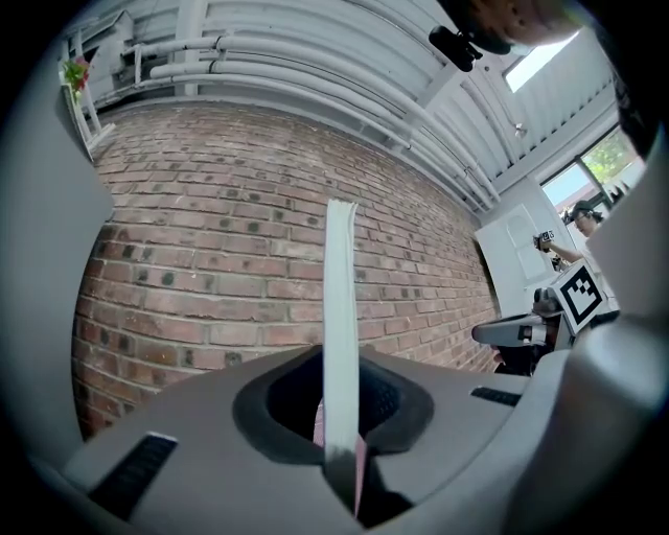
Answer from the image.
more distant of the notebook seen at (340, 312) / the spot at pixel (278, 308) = spot at pixel (278, 308)
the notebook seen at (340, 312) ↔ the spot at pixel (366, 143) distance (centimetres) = 139.5
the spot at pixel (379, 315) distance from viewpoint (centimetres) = 49.6
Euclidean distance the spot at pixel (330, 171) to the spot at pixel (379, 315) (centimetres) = 65.6
